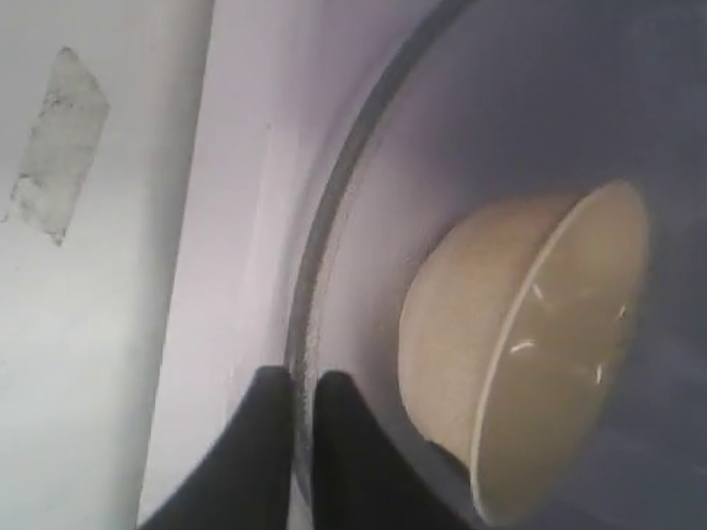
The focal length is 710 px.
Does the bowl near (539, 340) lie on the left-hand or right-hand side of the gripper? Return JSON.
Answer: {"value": "right"}
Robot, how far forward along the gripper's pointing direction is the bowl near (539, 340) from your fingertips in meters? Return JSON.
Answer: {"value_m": 0.162}
